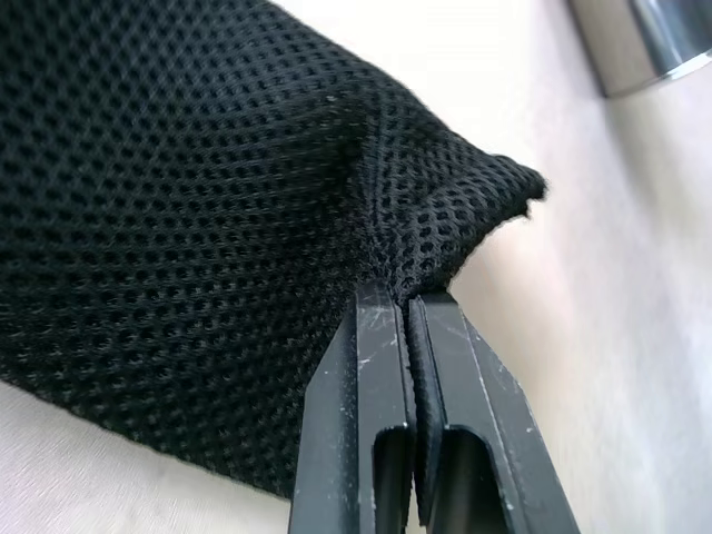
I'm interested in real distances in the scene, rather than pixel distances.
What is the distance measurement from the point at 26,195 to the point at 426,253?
75 mm

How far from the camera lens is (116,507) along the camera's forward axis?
3.55 inches

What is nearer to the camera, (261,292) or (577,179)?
(261,292)

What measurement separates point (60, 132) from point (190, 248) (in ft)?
0.104

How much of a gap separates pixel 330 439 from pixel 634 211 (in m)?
0.237

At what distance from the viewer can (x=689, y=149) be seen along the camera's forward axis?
276 millimetres

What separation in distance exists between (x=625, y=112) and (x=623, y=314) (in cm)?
10.9

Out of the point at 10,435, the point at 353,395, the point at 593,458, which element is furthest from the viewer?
the point at 593,458

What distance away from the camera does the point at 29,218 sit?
0.078 meters

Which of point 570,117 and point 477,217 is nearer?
point 477,217

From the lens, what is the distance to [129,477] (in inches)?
3.59

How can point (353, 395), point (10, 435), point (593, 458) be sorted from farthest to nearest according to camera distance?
point (593, 458) → point (10, 435) → point (353, 395)

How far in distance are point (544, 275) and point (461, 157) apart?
0.320 ft

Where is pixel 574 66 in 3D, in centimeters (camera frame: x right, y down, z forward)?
(10.5, -9.7, 20.9)

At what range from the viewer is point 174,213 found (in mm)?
90

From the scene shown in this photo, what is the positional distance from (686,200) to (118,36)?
31.0 centimetres

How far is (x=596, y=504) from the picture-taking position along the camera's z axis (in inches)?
7.57

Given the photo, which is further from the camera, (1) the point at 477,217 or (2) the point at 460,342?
(1) the point at 477,217

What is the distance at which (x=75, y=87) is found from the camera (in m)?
0.084

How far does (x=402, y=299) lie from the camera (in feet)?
0.265

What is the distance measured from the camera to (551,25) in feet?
0.655

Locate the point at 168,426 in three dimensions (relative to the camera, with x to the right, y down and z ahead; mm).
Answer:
(-36, 31, 84)

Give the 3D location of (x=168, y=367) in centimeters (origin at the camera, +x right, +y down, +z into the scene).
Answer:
(-3.6, 1.9, 8.4)
